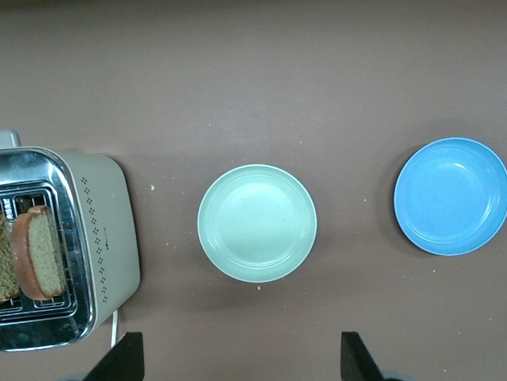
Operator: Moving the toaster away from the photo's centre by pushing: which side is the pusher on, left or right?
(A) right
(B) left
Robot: (A) right
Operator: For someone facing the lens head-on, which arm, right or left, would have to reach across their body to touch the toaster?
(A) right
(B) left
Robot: (B) left
